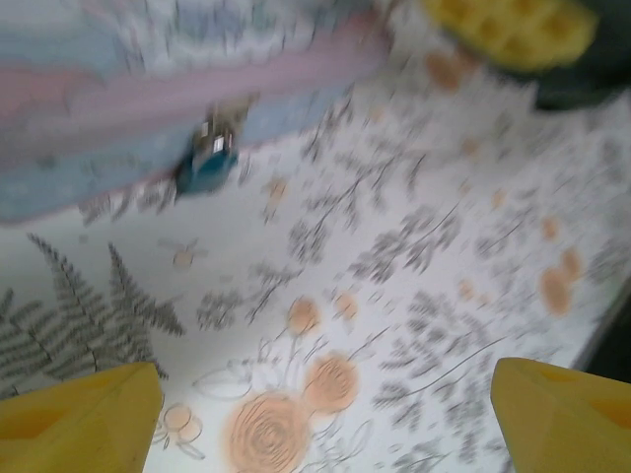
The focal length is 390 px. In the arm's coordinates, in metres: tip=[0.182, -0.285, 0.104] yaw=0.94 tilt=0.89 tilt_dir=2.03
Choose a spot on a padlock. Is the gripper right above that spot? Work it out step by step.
Padlock: pixel (205, 163)
Spot straight below the gripper: (223, 370)
Gap right in the picture ≈ -0.021 m
Gap up in the picture ≈ 0.083 m
Picture right, in the arm's axes = (cos(yaw), sin(yaw)) = (cos(0.94), sin(0.94)) = (0.590, 0.808)
Picture up, in the arm's axes = (-sin(yaw), cos(yaw)) = (-0.808, 0.590)
Move = gap right * picture right + gap up * picture up = -0.021 * (0.590, 0.808) + 0.083 * (-0.808, 0.590) = (-0.079, 0.032) m
New position = tip + move = (0.182, -0.285) + (-0.079, 0.032) = (0.103, -0.253) m
Distance to move = sqrt((-0.079)^2 + 0.032^2) = 0.085 m
Lined up (within 0.02 m)? 0.085 >= 0.02, so no
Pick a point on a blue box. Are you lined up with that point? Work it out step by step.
Blue box: pixel (118, 89)
Spot straight below the gripper: (223, 370)
Gap right in the picture ≈ -0.055 m
Gap up in the picture ≈ 0.077 m
Picture right, in the arm's axes = (cos(yaw), sin(yaw)) = (cos(0.94), sin(0.94)) = (0.590, 0.808)
Picture up, in the arm's axes = (-sin(yaw), cos(yaw)) = (-0.808, 0.590)
Move = gap right * picture right + gap up * picture up = -0.055 * (0.590, 0.808) + 0.077 * (-0.808, 0.590) = (-0.095, 0.001) m
New position = tip + move = (0.182, -0.285) + (-0.095, 0.001) = (0.087, -0.284) m
Distance to move = sqrt((-0.095)^2 + 0.001^2) = 0.095 m
Lined up (within 0.02 m)? 0.095 >= 0.02, so no
